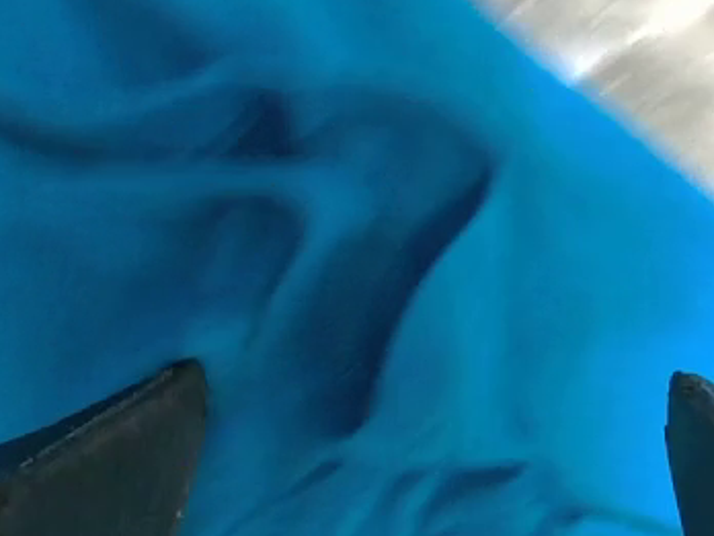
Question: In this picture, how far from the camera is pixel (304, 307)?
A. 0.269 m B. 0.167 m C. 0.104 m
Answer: B.

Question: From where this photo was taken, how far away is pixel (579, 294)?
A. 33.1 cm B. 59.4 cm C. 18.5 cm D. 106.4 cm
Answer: C.

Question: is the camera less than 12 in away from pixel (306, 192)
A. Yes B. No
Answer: A.

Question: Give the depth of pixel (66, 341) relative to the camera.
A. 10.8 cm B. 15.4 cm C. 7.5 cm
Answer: B.

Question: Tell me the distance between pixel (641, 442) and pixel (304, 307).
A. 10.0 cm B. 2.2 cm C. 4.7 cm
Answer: A.

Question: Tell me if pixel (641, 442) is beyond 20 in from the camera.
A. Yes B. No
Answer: B.

